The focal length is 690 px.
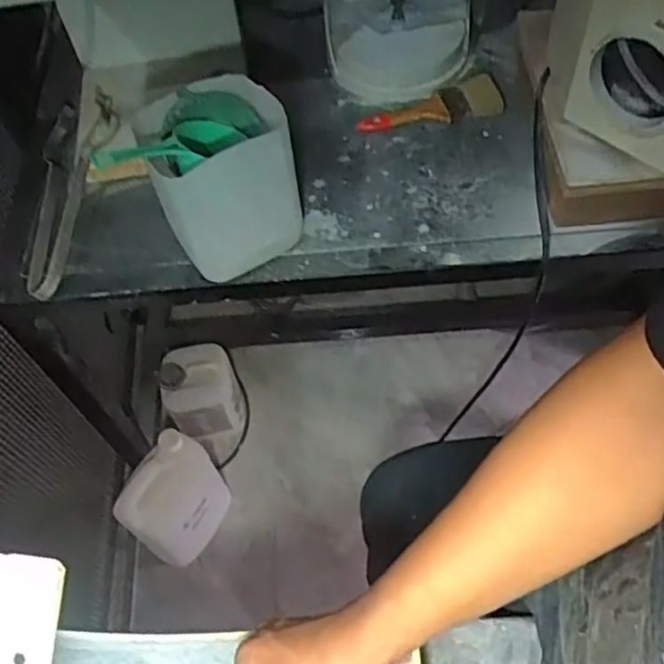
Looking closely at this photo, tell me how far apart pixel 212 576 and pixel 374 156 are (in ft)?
2.895

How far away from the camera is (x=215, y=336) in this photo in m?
1.378

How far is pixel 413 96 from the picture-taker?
37.87 inches

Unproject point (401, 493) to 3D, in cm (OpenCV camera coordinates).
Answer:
(8.1, 18.6, 79.5)

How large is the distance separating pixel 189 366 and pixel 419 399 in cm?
49.8

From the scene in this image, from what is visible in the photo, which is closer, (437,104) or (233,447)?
(437,104)

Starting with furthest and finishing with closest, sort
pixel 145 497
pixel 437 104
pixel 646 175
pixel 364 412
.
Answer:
pixel 364 412 > pixel 145 497 > pixel 437 104 > pixel 646 175

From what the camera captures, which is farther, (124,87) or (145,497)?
(145,497)

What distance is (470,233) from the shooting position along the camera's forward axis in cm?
84.1

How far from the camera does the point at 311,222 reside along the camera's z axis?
86.5cm

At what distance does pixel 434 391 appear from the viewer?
4.906 feet

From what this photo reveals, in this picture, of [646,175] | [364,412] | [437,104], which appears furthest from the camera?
[364,412]

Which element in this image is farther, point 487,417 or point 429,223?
point 487,417

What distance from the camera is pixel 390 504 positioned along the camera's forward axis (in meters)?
0.804

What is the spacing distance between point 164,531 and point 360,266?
647 millimetres

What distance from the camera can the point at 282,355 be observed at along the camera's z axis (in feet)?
4.964

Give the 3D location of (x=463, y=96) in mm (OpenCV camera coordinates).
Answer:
(179, -321, 939)

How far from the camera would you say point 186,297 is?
0.835 meters

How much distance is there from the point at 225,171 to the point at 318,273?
0.565 ft

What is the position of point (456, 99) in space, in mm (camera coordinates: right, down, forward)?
(169, -318, 940)

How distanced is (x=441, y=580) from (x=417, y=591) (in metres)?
0.016

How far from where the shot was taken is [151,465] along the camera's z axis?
3.667 ft

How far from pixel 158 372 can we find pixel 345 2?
0.771m
